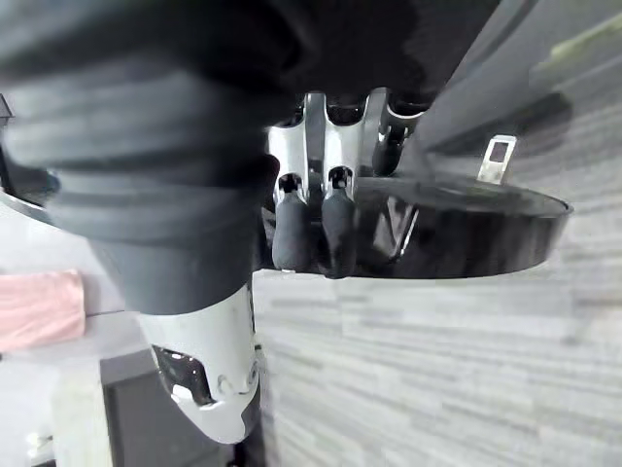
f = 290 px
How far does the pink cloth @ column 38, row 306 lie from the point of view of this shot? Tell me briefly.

That's 1163 mm.

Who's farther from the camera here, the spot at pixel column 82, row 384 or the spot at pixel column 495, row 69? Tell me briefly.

My answer is the spot at pixel column 82, row 384.

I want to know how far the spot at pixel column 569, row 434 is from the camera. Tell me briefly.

468 mm or so.

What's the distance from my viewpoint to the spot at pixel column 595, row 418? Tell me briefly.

439 mm from the camera.

